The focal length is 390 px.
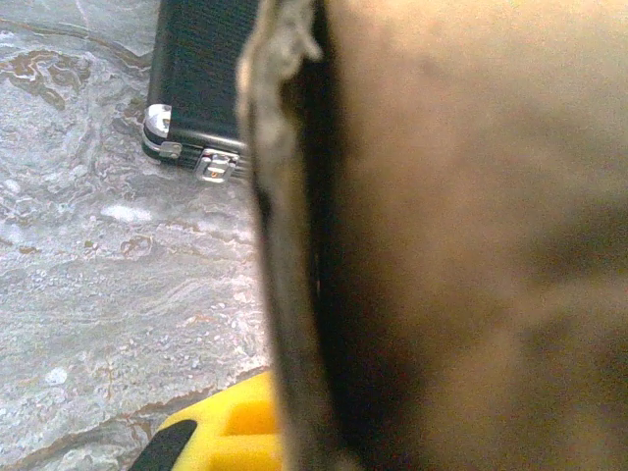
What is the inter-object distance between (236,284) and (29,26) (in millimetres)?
248

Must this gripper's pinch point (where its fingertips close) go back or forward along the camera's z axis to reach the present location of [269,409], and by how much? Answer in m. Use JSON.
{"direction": "back", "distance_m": 0.019}

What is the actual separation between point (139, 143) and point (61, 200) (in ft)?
0.232

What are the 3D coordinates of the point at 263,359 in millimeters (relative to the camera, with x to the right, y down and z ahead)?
(-42, 95, 295)

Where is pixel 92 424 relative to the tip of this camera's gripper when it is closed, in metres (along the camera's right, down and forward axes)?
(-0.141, 0.081, 0.142)

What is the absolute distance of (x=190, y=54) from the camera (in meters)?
0.267

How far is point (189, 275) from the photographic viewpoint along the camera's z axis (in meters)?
0.287

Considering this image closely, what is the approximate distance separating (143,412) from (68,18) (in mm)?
304

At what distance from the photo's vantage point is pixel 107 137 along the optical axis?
0.946ft

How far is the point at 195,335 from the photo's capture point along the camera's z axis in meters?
0.277

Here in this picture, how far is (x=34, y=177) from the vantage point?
25.9 cm

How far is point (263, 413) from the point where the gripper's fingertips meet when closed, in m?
0.024

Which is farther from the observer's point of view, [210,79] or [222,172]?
[222,172]

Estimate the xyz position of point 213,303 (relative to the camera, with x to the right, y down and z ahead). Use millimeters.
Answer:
(-79, 51, 290)

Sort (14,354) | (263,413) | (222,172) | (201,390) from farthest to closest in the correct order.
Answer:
(222,172) > (201,390) > (14,354) > (263,413)

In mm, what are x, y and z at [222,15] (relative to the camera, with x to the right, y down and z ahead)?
(-73, -167, 289)

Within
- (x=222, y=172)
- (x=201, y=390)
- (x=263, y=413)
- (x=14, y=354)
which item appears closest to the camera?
(x=263, y=413)

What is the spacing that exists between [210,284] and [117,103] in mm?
160

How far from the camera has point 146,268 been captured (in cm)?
27.5

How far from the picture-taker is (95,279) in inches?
10.17

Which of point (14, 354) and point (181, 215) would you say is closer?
point (14, 354)

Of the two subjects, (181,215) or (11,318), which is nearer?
(11,318)

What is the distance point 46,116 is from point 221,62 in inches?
5.16

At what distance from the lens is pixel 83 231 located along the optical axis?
26.3 cm

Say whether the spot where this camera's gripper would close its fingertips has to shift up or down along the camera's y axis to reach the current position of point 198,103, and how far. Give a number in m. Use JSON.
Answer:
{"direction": "up", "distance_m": 0.125}

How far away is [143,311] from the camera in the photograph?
266 mm

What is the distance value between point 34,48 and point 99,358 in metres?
0.232
